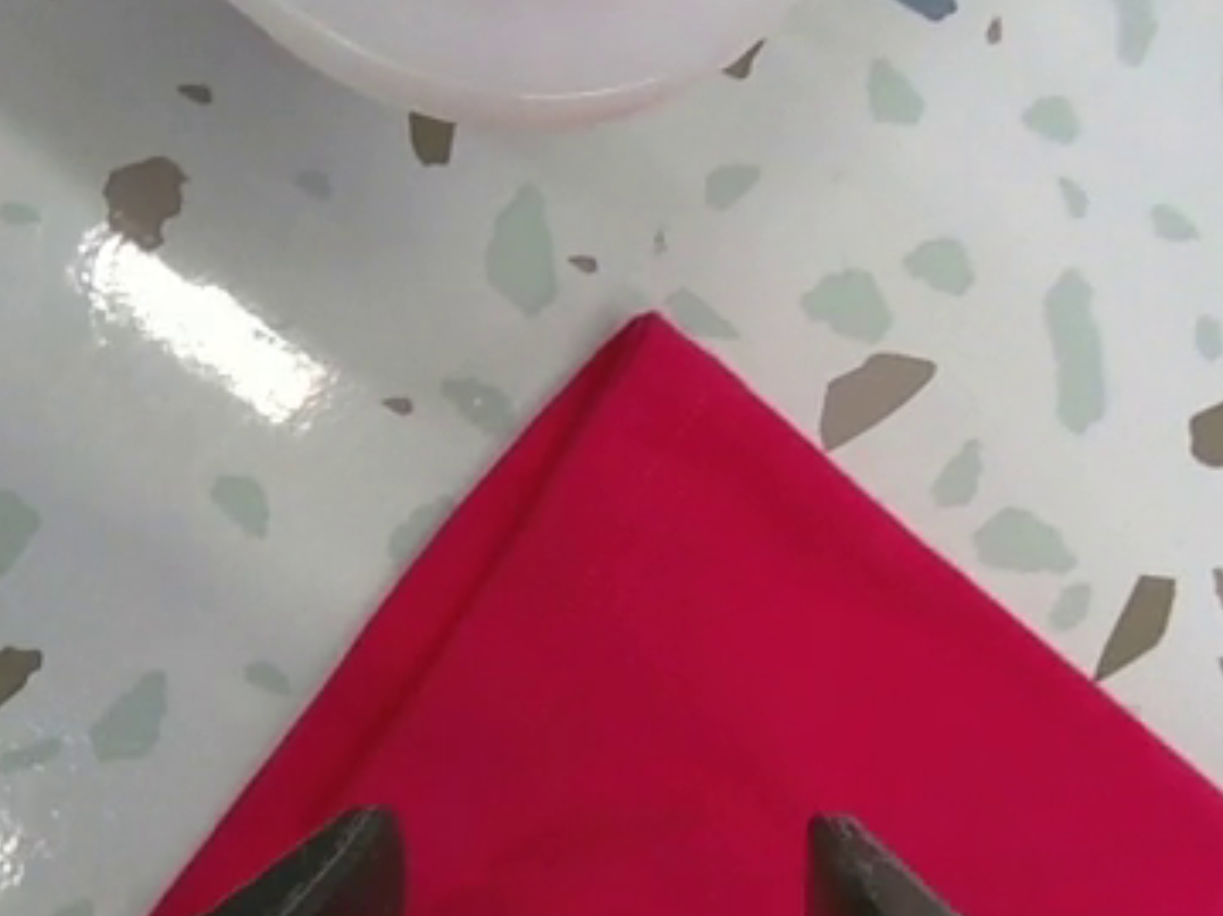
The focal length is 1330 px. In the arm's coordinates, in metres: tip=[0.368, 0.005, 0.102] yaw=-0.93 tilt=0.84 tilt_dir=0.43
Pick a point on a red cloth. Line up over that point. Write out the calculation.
Red cloth: at (669, 645)
Going straight down, the gripper lands at: (497, 750)
Gap right in the picture ≈ 0.031 m
Gap up in the picture ≈ 0.018 m
Picture right, in the arm's axes = (cos(yaw), sin(yaw)) = (cos(-0.93), sin(-0.93)) = (0.598, -0.802)
Picture up, in the arm's axes = (-sin(yaw), cos(yaw)) = (0.802, 0.598)
Move = gap right · picture right + gap up · picture up = 0.031 · (0.598, -0.802) + 0.018 · (0.802, 0.598) = (0.033, -0.014) m
New position = tip + move = (0.368, 0.005) + (0.033, -0.014) = (0.401, -0.009) m
Distance to move = √(0.033² + (-0.014)²) = 0.036 m
Lined up before moving (within 0.02 m)? 0.036 ≥ 0.02, so no
